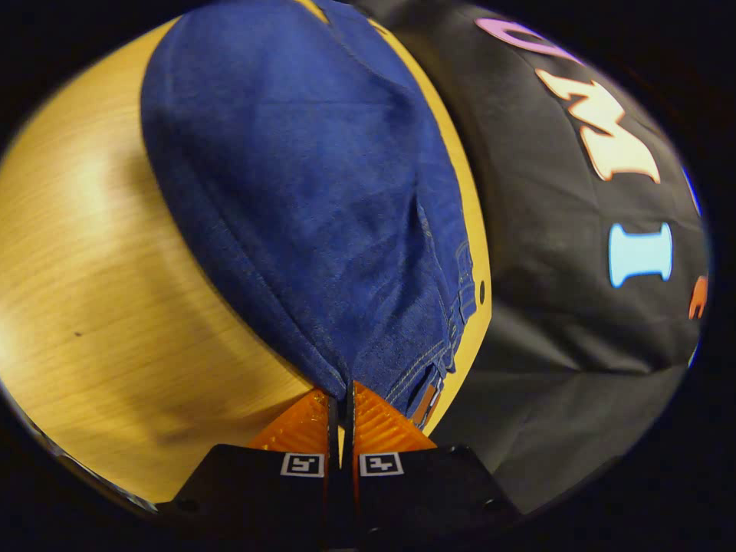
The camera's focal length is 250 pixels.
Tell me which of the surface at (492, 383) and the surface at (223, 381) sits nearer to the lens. surface at (223, 381)
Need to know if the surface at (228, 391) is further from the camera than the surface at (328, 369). nope
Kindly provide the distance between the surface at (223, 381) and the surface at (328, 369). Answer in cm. 5.5
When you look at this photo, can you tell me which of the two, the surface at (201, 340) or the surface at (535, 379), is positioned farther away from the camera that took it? surface at (535, 379)
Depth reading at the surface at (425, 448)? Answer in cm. 7.0
